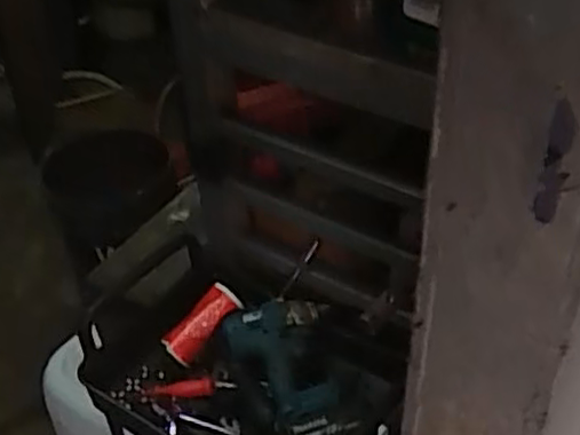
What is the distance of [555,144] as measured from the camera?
0.237 meters

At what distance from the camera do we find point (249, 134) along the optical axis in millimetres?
1014

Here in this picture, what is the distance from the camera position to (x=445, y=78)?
0.252 meters

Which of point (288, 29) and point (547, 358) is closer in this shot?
point (547, 358)

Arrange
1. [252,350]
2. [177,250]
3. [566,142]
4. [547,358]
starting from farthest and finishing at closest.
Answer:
[177,250] → [252,350] → [547,358] → [566,142]

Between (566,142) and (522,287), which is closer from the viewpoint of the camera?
(566,142)

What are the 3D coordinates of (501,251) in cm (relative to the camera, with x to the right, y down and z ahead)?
(7.4, 1.2, 27.0)

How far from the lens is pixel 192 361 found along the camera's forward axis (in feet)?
3.565

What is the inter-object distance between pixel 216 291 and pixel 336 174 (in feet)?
0.811

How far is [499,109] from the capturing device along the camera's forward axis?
246 millimetres

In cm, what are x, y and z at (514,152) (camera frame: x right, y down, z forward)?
(7.2, -2.1, 24.9)

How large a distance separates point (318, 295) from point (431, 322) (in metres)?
0.784

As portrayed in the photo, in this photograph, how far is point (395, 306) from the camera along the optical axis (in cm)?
102.3

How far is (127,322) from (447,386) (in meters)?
0.923

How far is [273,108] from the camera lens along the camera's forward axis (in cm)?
116.8

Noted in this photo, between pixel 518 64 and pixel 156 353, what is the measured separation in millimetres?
1016

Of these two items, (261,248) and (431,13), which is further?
(261,248)

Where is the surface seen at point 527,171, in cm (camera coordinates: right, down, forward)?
(7.6, -1.5, 24.9)

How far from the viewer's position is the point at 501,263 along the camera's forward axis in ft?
0.897

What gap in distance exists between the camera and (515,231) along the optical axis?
0.262 metres

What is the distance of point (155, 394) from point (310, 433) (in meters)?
0.262

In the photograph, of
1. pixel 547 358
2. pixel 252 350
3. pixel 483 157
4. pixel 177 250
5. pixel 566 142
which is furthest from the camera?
pixel 177 250

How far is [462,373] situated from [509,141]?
4.68 inches
